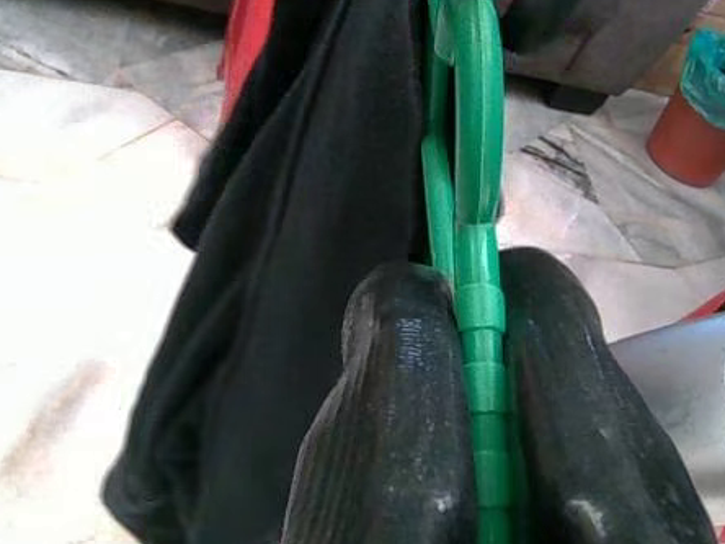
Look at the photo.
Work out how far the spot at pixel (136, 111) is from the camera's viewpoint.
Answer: Approx. 1.215 m.
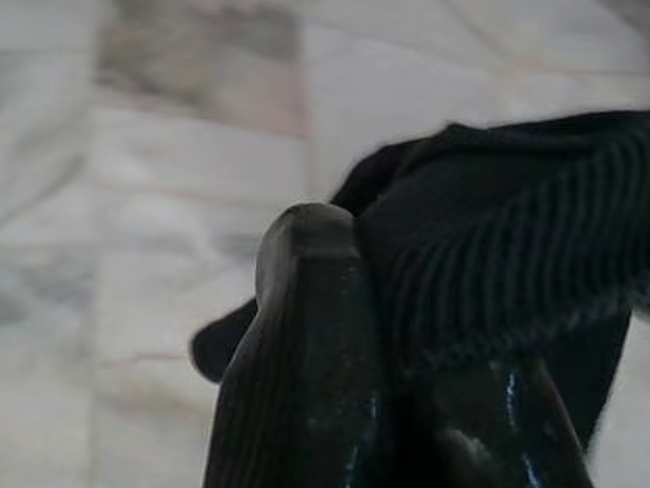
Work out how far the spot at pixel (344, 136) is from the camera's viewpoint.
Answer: Approx. 0.926 m.
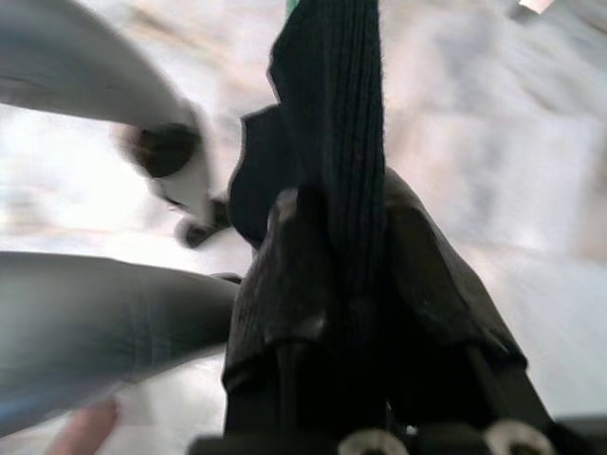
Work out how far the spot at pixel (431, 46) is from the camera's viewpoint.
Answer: Approx. 0.880 m.
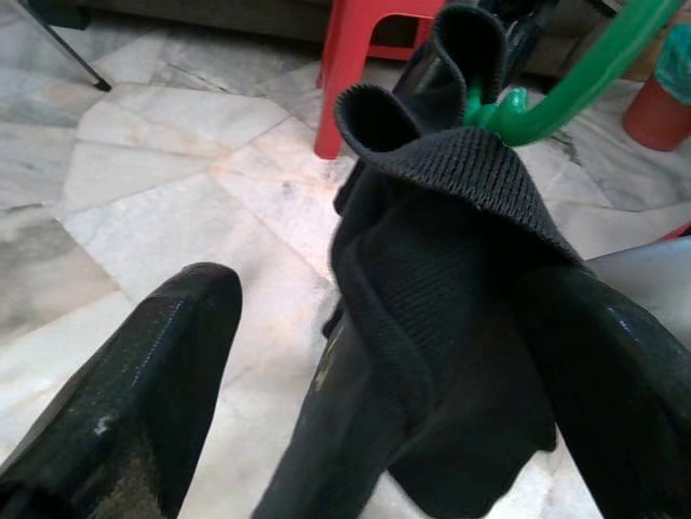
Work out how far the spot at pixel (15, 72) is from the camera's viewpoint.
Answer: Approx. 1.123 m.
